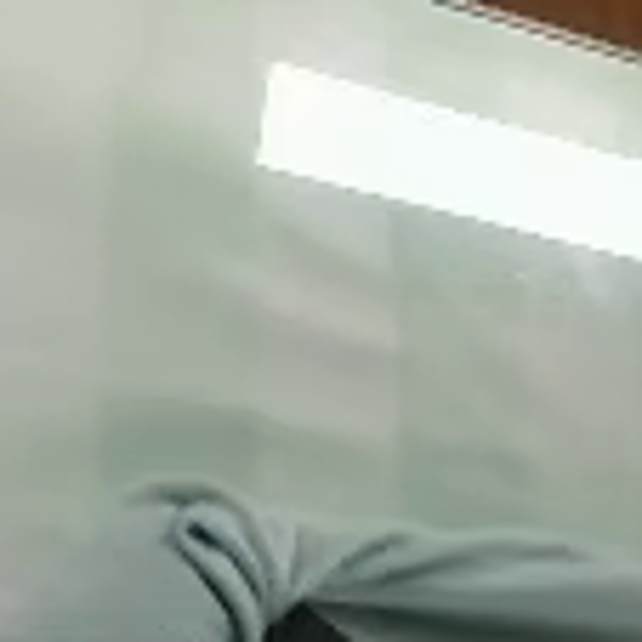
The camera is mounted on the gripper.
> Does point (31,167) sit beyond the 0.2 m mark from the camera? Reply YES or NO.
YES.
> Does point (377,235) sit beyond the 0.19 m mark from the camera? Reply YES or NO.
YES.
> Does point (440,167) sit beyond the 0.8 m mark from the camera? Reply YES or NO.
NO.
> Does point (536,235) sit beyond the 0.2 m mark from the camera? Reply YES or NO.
YES.
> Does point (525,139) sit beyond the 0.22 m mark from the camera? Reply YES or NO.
YES.
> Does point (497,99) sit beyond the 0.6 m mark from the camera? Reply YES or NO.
NO.
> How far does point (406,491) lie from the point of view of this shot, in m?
0.326
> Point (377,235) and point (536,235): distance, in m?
0.049
